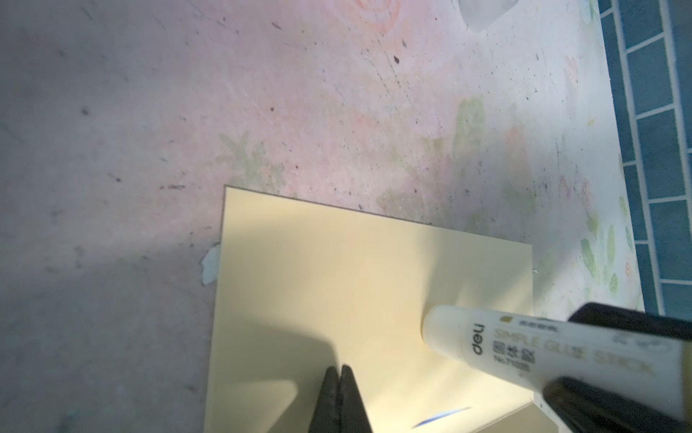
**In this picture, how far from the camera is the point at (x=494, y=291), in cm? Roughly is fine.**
approx. 16 centimeters

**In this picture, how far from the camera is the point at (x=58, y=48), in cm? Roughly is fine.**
approx. 6 centimeters

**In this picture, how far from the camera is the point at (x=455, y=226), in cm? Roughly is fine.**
approx. 15 centimeters

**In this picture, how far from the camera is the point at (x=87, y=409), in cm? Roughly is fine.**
approx. 6 centimeters

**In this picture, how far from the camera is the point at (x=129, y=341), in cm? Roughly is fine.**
approx. 7 centimeters

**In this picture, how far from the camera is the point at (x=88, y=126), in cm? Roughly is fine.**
approx. 7 centimeters

